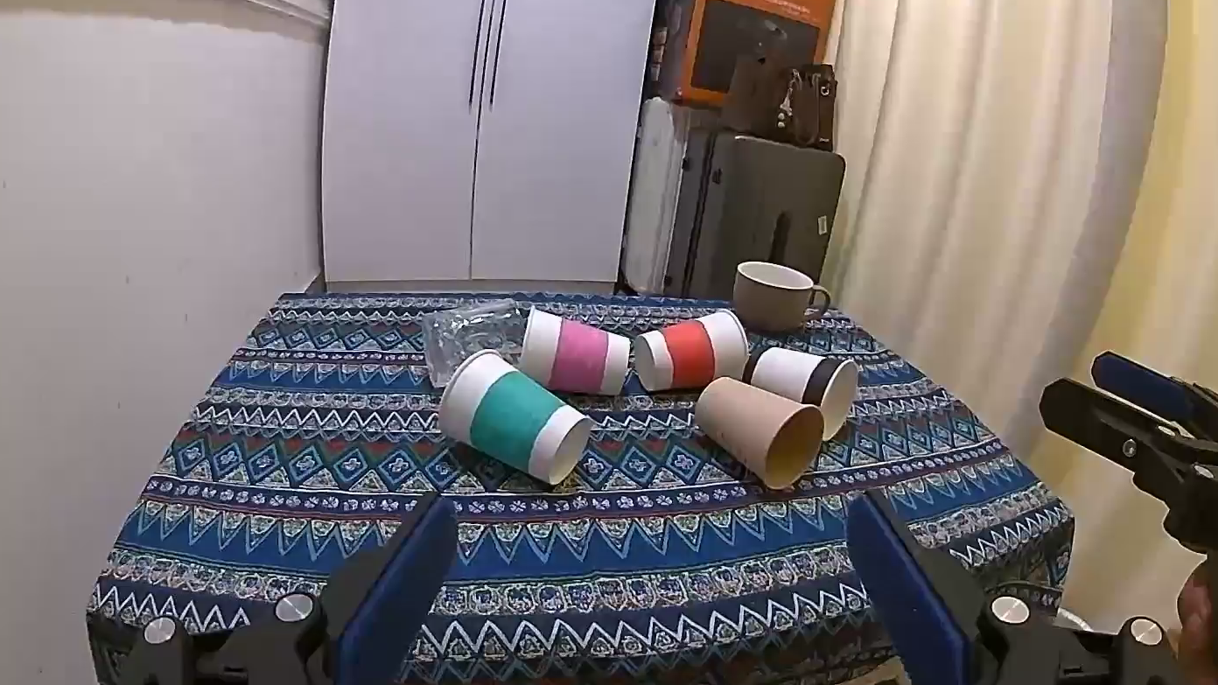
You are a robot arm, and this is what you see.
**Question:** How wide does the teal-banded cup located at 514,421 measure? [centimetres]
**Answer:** 6.2

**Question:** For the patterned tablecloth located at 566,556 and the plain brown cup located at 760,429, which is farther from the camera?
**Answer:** plain brown cup

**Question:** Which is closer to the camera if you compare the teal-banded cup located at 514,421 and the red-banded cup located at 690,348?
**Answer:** teal-banded cup

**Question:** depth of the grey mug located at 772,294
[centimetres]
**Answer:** 64.4

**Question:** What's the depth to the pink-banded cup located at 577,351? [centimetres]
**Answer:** 45.2

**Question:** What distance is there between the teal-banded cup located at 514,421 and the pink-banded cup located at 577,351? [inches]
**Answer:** 4.6

